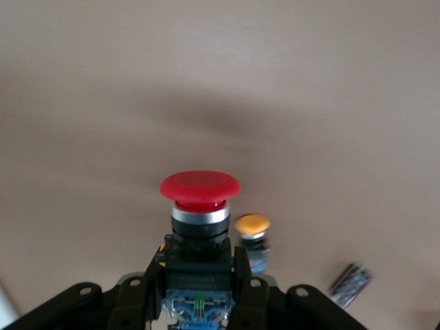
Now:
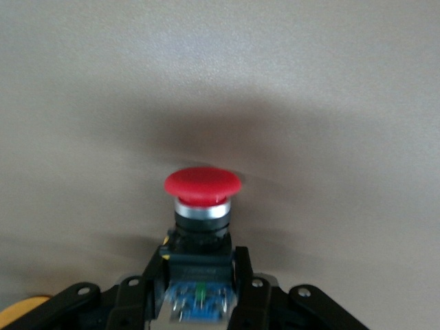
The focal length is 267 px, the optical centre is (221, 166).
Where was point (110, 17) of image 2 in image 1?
[305, 85]
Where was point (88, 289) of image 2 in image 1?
on the gripper
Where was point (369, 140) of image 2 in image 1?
[412, 130]
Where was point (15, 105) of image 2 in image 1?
[258, 123]
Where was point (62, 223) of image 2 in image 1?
[270, 175]
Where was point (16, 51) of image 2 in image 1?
[263, 100]
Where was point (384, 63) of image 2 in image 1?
[419, 98]
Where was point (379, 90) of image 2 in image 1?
[417, 109]
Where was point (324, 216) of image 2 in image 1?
[390, 165]
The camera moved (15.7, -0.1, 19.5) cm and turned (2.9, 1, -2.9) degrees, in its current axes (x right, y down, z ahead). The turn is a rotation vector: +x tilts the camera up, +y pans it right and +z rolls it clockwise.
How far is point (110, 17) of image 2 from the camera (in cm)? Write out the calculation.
Same point in image 1: (305, 85)
Lens distortion: small
Corrected for the turn = (305, 85) rotated by (-2.9, -1, 2.9) degrees = (302, 104)
Shift in x = 302 − 110 = 192 px
Pixels from centre = 302 − 221 = 81 px
Depth = (focal length × move right − pixels from centre × move ahead) ÷ shift = (267 × 15.7 − 81 × 19.5) ÷ 192 = (4191.9 − 1579.5) ÷ 192 = 2612.4 ÷ 192 = 13.6 cm
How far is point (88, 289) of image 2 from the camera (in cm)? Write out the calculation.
Same point in image 1: it moves with the camera, so can't triangulate
Estimated depth ≈ 11.0 cm
